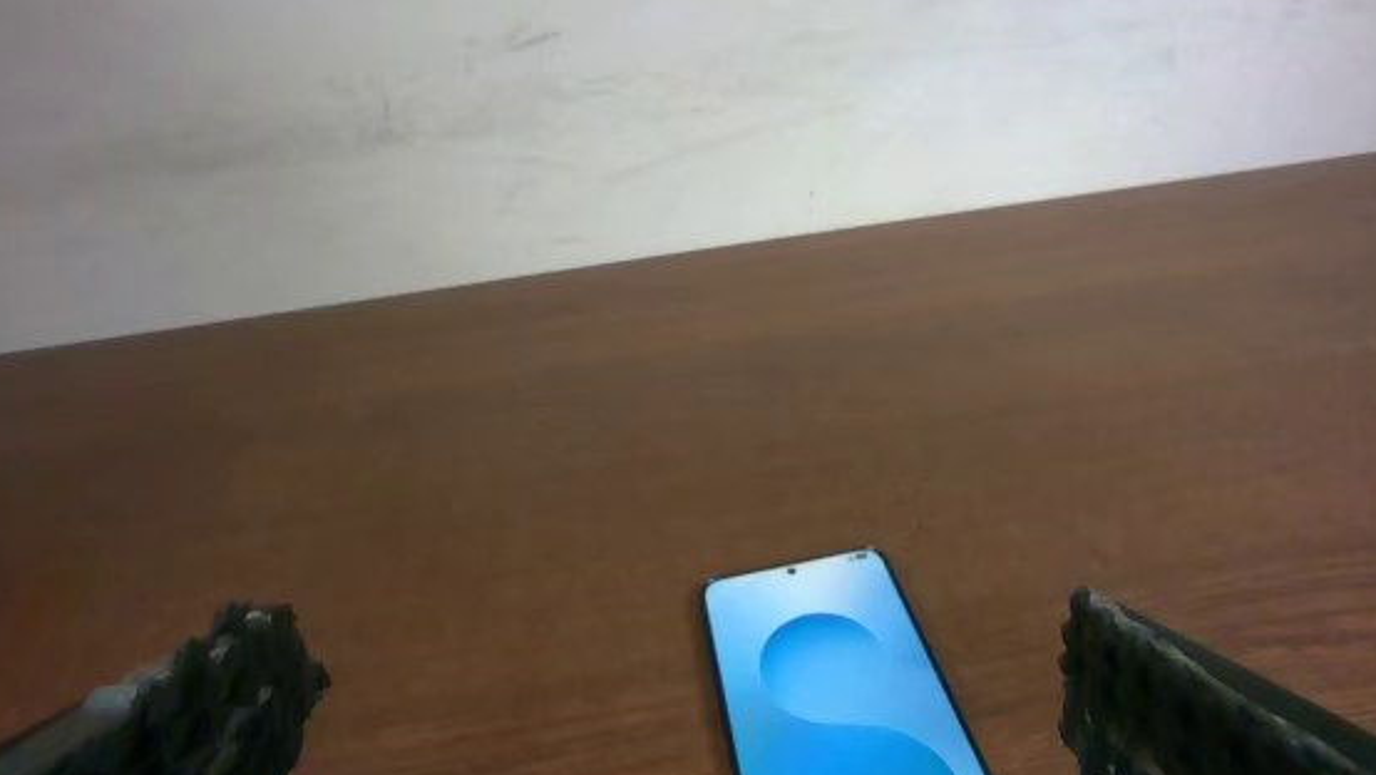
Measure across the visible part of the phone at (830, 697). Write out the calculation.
Actual size ≈ 7.3 cm
Edges: (727, 719), (939, 675)
Size in pixels = √((939 - 727)² + (719 - 675)²) = 217 px
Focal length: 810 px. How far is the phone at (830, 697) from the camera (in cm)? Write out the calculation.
Depth = focal length × actual size / size in pixels = 810 × 7.3 / 217 = 27.2 cm
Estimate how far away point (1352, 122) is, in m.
0.615
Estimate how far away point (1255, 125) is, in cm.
60.9
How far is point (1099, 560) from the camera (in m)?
0.314
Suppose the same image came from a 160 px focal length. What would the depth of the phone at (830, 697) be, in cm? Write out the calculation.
Depth = focal length × actual size / size in pixels = 160 × 7.3 / 217 = 5.4 cm
